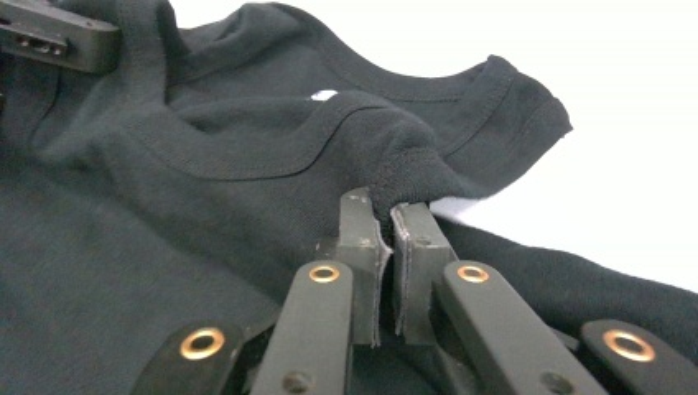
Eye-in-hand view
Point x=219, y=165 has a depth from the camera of 0.178 metres.
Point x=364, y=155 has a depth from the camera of 0.143 metres.
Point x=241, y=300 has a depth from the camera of 0.155 metres.
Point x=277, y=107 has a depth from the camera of 0.191 metres.
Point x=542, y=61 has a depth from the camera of 0.215 metres.
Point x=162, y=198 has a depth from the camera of 0.178 metres.
